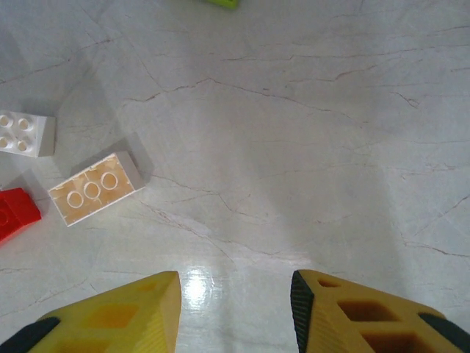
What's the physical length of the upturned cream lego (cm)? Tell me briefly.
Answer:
Maybe 6.6 cm.
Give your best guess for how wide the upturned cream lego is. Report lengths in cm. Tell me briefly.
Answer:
It measures about 3.1 cm.
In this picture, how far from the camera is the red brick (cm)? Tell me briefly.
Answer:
Approximately 22.3 cm.
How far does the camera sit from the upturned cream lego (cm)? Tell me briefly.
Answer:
21.3 cm or so.
